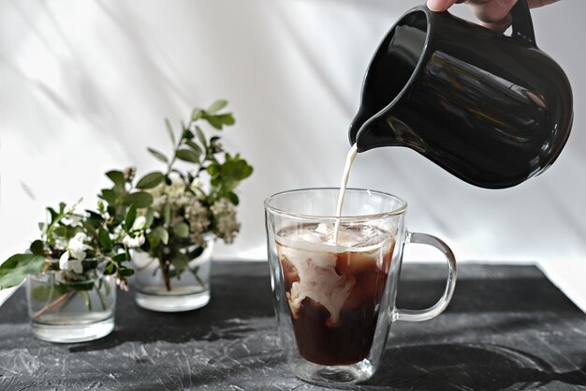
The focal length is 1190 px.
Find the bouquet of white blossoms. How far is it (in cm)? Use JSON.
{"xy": [187, 194], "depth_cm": 91.1}
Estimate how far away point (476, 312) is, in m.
0.912
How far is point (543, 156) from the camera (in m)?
0.725
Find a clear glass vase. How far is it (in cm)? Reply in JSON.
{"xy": [71, 306], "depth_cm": 84.6}
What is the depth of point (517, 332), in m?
0.870
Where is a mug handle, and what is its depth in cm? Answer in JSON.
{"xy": [448, 285], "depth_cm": 78.7}
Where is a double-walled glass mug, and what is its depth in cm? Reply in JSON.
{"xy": [340, 278], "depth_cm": 75.4}
